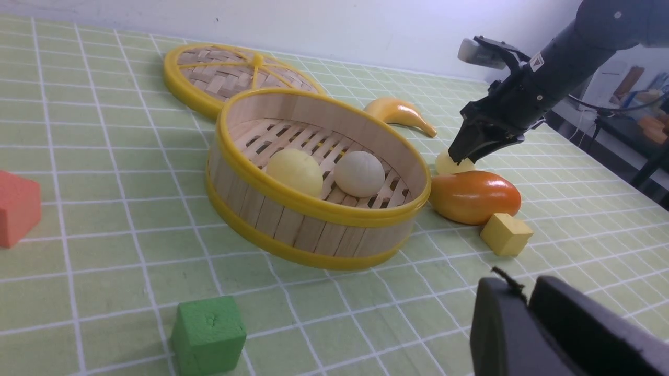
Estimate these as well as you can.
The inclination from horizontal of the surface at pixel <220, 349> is 85 degrees.
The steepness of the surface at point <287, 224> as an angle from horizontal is 88 degrees.
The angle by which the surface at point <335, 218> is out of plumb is 6 degrees.
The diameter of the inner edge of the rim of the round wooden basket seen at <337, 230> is 0.206 metres.
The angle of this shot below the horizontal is 32 degrees.
